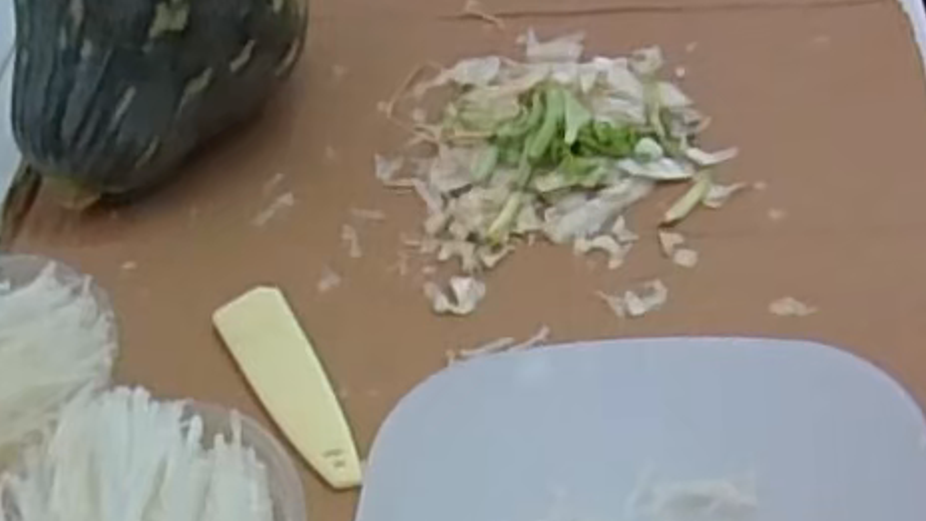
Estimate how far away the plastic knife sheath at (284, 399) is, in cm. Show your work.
Edges: (238, 296), (355, 489)
Real size ≈ 8.9 cm
Size in pixels = √((355 − 238)² + (489 − 296)²) = 226 px
Focal length ≈ 1150 px
Depth = focal length × real size ÷ size in pixels = 1150 × 8.9 ÷ 226 = 45.3 cm
